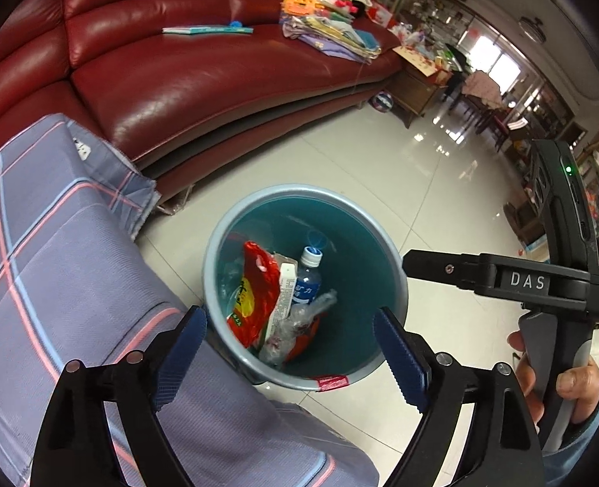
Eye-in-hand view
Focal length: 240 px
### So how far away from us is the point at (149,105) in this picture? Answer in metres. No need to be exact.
Roughly 0.33 metres from the viewpoint.

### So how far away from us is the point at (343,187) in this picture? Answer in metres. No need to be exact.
Roughly 0.97 metres from the viewpoint.

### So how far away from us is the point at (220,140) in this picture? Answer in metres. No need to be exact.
Roughly 0.56 metres from the viewpoint.

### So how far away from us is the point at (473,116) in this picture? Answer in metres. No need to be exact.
Roughly 2.89 metres from the viewpoint.

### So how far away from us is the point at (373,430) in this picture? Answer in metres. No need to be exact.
Roughly 0.55 metres from the viewpoint.

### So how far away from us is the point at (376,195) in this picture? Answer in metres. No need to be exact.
Roughly 1.02 metres from the viewpoint.

